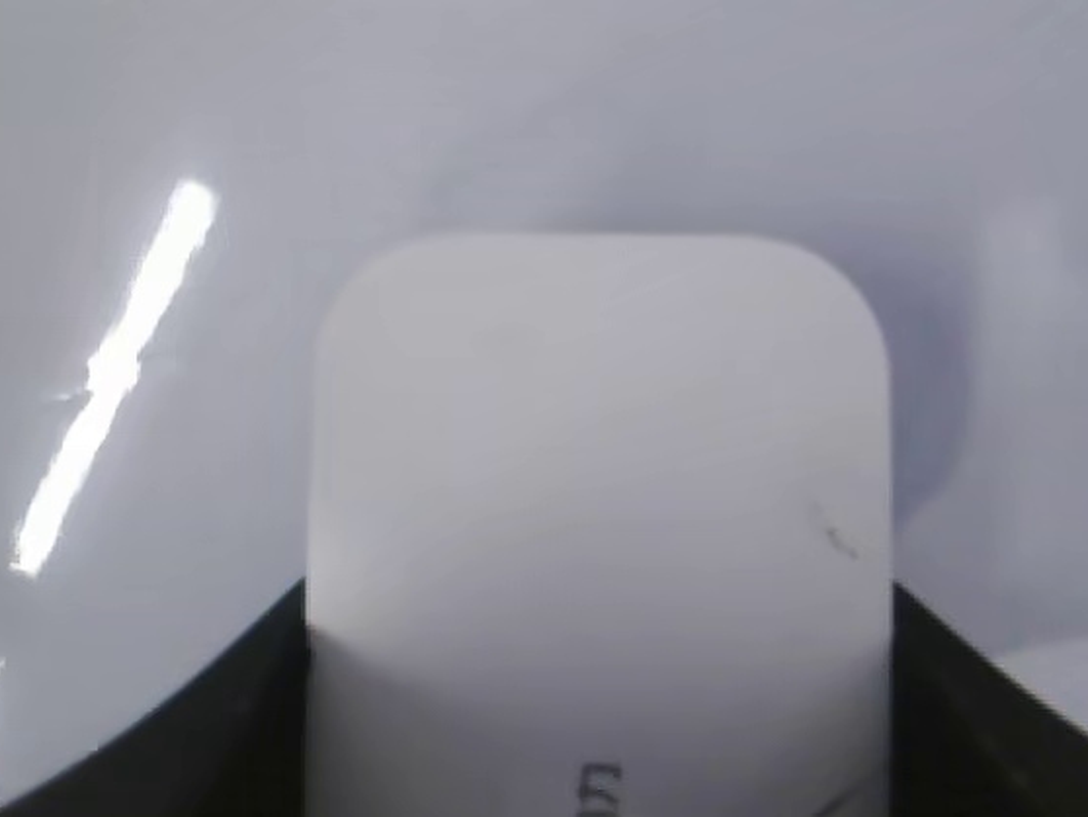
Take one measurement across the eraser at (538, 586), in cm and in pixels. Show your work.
Actual size ≈ 6.0 cm
Endpoints: (307, 586), (891, 586)
Size in pixels = 891 − 307 = 584 px
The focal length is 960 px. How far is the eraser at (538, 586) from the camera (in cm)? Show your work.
Distance = focal length × actual size / size in pixels = 960 × 6.0 / 584 = 9.9 cm
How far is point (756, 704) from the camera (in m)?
0.097
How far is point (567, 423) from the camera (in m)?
0.099
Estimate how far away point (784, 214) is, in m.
0.130
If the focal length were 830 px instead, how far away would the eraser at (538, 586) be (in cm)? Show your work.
Distance = focal length × actual size / size in pixels = 830 × 6.0 / 584 = 8.5 cm
